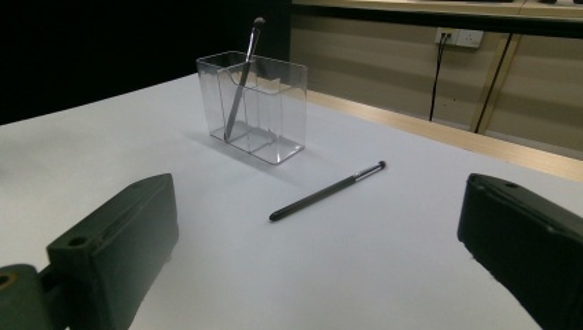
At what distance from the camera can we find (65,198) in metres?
0.30

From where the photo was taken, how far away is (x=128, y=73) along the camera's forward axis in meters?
0.88

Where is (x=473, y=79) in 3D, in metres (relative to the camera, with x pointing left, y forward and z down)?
(-0.777, 1.262, -0.363)

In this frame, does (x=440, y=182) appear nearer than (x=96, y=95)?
Yes

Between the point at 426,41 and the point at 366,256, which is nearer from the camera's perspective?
the point at 366,256

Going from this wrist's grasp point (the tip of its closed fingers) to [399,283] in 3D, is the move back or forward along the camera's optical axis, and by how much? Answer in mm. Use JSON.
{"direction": "forward", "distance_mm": 99}

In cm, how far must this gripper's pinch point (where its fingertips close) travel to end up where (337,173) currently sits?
21.7

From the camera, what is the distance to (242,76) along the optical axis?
1.190 feet

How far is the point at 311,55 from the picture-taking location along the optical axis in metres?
1.66

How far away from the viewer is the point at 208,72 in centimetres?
34.3

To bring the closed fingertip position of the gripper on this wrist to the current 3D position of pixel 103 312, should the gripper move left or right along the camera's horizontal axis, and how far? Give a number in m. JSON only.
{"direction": "left", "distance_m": 0.044}

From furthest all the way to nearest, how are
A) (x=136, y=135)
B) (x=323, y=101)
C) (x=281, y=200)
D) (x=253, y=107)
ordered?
(x=323, y=101) > (x=136, y=135) > (x=253, y=107) > (x=281, y=200)

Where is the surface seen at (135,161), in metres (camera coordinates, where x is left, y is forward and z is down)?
(0.184, 0.352, -0.003)

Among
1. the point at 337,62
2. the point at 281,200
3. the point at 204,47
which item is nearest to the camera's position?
the point at 281,200

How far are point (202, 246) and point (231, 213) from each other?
0.04m

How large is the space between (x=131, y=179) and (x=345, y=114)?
304mm

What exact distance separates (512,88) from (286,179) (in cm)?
130.9

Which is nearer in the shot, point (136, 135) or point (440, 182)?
point (440, 182)

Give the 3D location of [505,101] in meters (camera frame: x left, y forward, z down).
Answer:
(-0.897, 1.241, -0.265)

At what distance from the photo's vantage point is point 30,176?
12.97 inches

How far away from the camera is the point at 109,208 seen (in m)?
0.07

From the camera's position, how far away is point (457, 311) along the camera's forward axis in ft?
0.63

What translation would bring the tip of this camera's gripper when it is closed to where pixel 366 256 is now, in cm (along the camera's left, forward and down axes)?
(-5.0, 11.9, 6.5)

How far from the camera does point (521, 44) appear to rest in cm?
113.0

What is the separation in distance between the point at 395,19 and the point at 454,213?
3.072 ft

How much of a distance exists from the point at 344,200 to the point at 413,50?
4.234ft

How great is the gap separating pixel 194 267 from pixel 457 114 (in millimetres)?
1450
